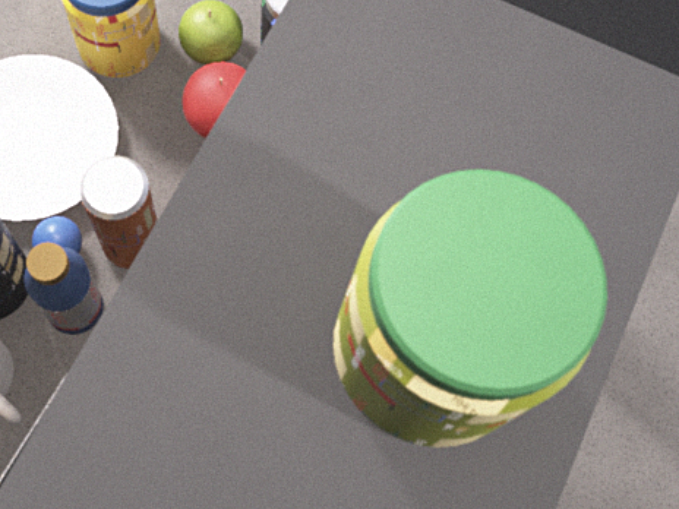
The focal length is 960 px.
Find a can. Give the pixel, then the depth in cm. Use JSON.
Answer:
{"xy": [119, 206], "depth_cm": 71.6}

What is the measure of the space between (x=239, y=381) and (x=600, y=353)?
0.533 feet

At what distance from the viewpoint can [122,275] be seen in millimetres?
837

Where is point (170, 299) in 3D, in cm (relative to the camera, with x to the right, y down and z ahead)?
(-7.7, 2.0, 43.5)

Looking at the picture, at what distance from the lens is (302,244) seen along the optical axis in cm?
44.9

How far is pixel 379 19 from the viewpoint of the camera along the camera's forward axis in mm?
491

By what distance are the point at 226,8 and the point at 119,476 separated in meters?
0.566

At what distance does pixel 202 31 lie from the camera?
2.825 feet

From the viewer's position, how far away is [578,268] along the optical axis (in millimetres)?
335

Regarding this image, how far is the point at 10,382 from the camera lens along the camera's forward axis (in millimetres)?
797

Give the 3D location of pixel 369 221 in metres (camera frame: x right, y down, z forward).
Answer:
(0.014, -0.016, 0.456)

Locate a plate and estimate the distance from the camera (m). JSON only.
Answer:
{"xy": [28, 133], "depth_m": 0.867}

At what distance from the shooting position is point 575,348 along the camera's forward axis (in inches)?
12.84

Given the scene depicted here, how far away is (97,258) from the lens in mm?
840
